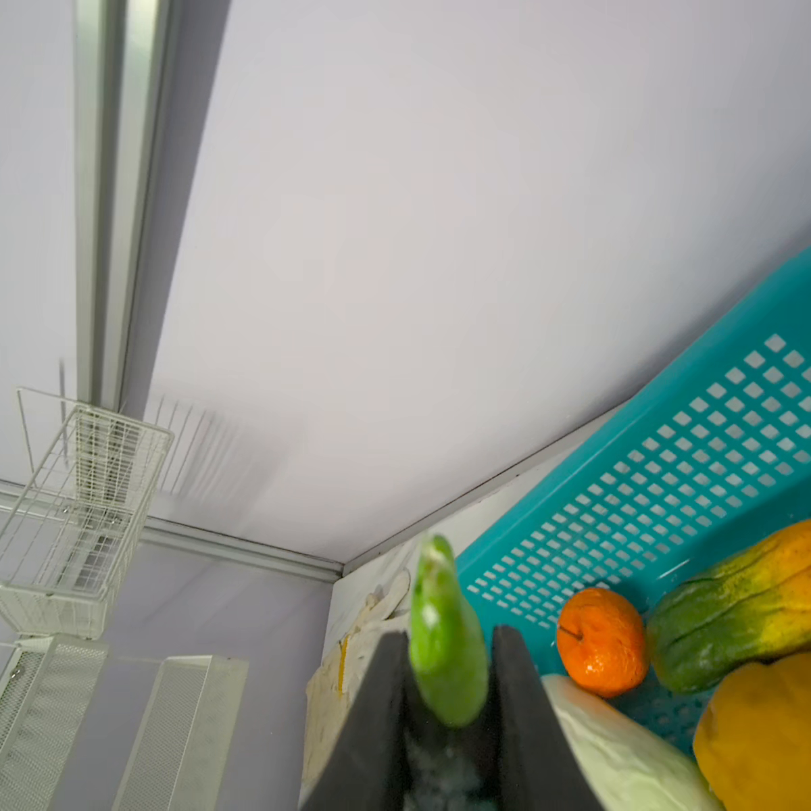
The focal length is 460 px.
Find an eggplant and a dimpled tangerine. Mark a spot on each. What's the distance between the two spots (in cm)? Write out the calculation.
Eggplant: at (445, 633), depth ≈ 6.8 cm
Dimpled tangerine: at (601, 643), depth ≈ 28.3 cm
Difference across the image ≈ 14.8 cm
Depth difference = 28.3 − 6.8 = 21.5 cm
Straight-line distance = √(difference across the image² + depth difference²) = √(14.8² + 21.5²) = 26.1 cm
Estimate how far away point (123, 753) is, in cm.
60.3
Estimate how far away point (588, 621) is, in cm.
29.3
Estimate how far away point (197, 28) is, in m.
0.211
